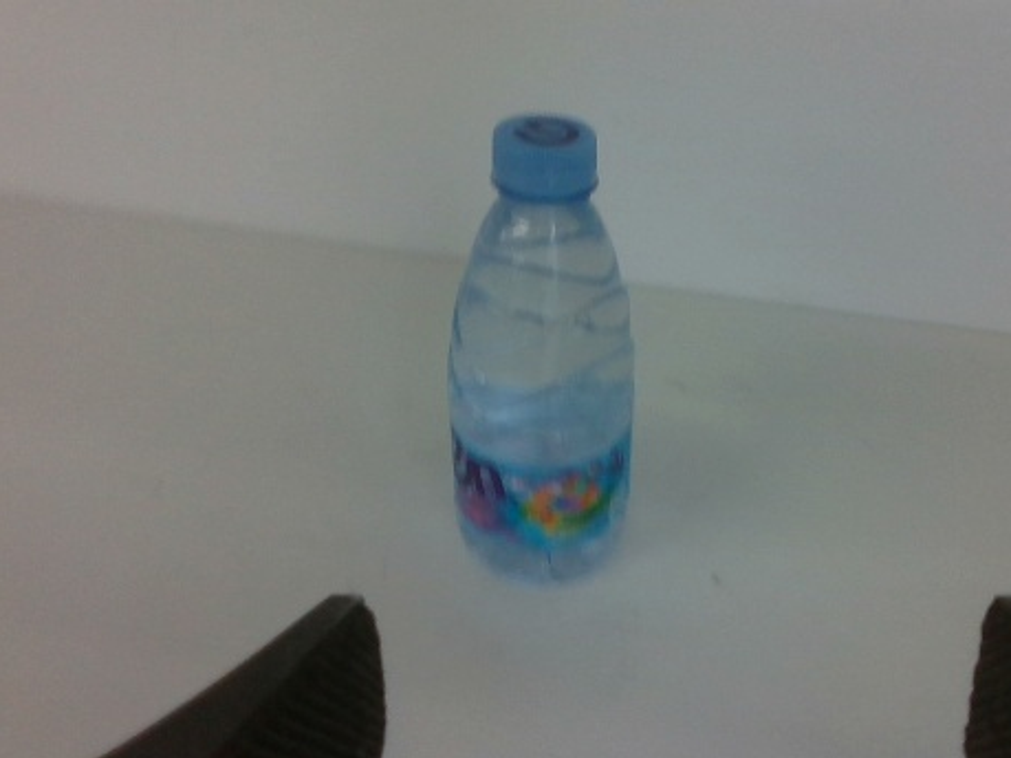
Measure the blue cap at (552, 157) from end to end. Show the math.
Actual size ~ 3.1 cm
Edge pixels: (494, 157), (595, 157)
Size in pixels = 595 - 494 = 101 px
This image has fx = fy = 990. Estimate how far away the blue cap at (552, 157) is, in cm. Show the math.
Distance from the camera = focal length * actual size / size in pixels = 990 * 3.1 / 101 = 30.4 cm
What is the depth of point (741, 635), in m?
0.369
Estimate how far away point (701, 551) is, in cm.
40.5
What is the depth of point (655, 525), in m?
0.415
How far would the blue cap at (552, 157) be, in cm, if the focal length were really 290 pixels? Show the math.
Distance from the camera = focal length * actual size / size in pixels = 290 * 3.1 / 101 = 8.9 cm
